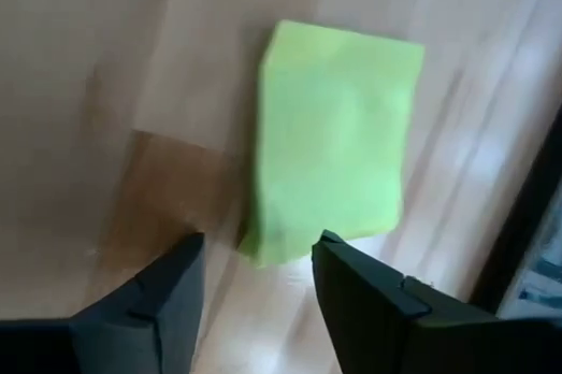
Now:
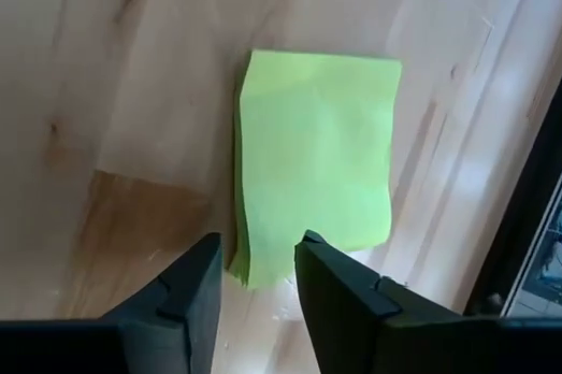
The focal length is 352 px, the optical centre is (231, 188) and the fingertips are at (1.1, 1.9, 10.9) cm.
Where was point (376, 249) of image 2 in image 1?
[389, 237]
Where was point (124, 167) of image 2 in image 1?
[157, 128]
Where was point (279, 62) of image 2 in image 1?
[305, 36]
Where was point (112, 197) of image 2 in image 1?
[147, 156]
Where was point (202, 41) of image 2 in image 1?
[231, 6]
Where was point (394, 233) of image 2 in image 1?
[409, 218]
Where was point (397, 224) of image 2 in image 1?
[412, 207]
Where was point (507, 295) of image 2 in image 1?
[512, 275]
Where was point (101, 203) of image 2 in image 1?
[137, 163]
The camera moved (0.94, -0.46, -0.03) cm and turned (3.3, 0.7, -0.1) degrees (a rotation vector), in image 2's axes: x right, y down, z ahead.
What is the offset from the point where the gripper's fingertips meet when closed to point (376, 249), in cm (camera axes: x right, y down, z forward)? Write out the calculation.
Match in image 1: (389, 237)
Lens distortion: small
Corrected for the turn = (389, 237) rotated by (-3.3, -0.7, 0.1) degrees = (385, 258)
Parallax in x = 385 - 376 = 9 px, too small to triangulate
Depth by eye ≈ 16.8 cm
Right of the camera = (x - centre x) * depth / focal length = (376 - 231) * 16.8 / 352 = 6.9 cm
Down from the camera = (y - centre y) * depth / focal length = (249 - 188) * 16.8 / 352 = 2.9 cm
Offset = (right, down, depth) - fingertips = (6.9, 2.9, 16.8) - (1.1, 1.9, 10.9) = (5.8, 1.0, 5.9) cm
Between the fingers? no
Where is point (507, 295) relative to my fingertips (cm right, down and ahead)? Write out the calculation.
Match in image 1: (512, 275)
Lens distortion: small
Corrected for the turn = (512, 275) rotated by (-3.3, -0.7, 0.1) degrees = (509, 296)
Parallax in x = 509 - 507 = 2 px, too small to triangulate
Depth by eye ≈ 24.9 cm
Right of the camera ≈ 19.8 cm
Down from the camera ≈ 7.6 cm
Offset = (right, down, depth) - fingertips = (19.8, 7.6, 24.9) - (1.1, 1.9, 10.9) = (18.7, 5.7, 14.0) cm
Between the fingers? no
